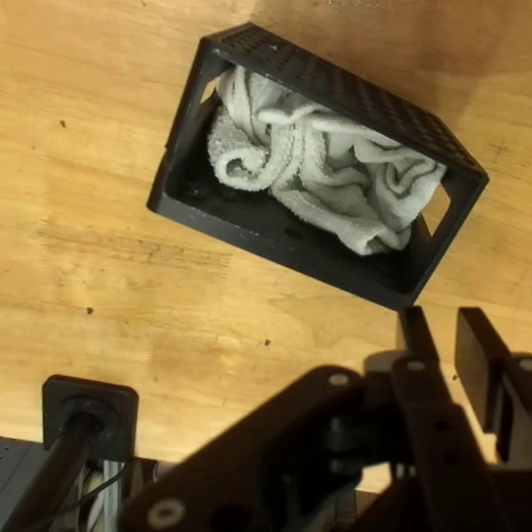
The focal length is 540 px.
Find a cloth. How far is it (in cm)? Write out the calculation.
Pixel: (353, 182)
Edge pixels: (215, 117), (416, 216)
Span in the image = √((416 − 215)² + (216 − 117)²) = 224 px
Actual span ≈ 11.5 cm
Depth = focal length × actual span / span in the image = 540 × 11.5 / 224 = 27.7 cm
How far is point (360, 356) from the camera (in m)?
0.445
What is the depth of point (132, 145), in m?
0.362
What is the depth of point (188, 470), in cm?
9.2
